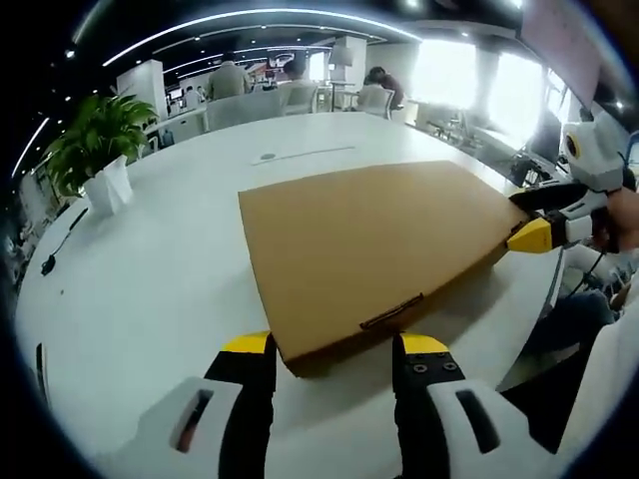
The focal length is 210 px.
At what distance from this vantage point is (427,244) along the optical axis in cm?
13.9

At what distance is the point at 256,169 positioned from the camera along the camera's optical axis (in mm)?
437

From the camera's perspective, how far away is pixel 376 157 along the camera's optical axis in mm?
499

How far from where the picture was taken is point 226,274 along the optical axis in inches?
9.01

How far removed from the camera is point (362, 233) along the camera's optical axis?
0.478ft

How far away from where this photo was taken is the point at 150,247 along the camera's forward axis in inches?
9.98

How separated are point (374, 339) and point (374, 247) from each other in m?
0.06

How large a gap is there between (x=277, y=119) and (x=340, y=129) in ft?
1.27

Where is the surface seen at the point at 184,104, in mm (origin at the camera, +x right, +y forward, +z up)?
(-3417, 3228, 3272)

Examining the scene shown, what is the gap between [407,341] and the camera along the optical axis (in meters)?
0.09

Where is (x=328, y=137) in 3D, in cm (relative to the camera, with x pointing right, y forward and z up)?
(-0.4, 61.8, 34.2)

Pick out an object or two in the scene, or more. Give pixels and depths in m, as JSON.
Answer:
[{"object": "closed shoe box", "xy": [374, 239], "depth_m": 0.141}, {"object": "table", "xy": [150, 259], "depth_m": 0.236}]

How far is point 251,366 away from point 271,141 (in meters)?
0.66

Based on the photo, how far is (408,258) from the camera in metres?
0.13

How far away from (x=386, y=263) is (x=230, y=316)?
164mm

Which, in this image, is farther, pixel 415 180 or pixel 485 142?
pixel 485 142

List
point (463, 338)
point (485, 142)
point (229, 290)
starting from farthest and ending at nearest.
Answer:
point (485, 142), point (229, 290), point (463, 338)
